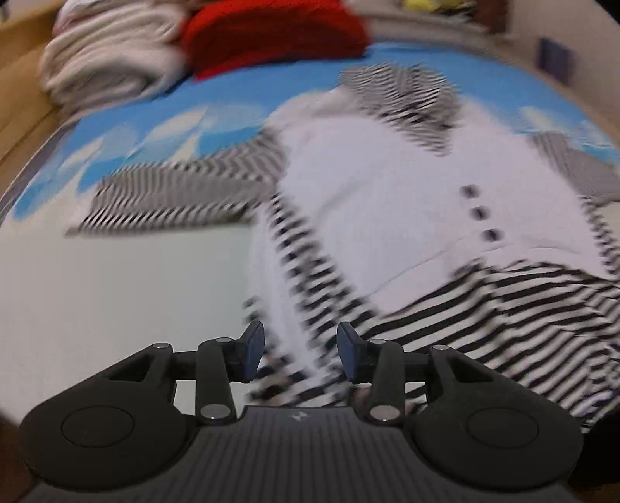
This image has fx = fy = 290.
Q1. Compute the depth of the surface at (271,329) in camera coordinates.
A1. Roughly 24.0 centimeters from the viewpoint.

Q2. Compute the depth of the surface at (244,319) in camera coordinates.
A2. Roughly 26.1 centimeters from the viewpoint.

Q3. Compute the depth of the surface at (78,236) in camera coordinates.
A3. Roughly 37.0 centimeters from the viewpoint.

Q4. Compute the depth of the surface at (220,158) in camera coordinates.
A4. Roughly 39.8 centimeters from the viewpoint.

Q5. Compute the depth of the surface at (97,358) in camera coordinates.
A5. Roughly 24.5 centimeters from the viewpoint.

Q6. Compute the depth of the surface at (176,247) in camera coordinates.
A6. Roughly 32.7 centimeters from the viewpoint.

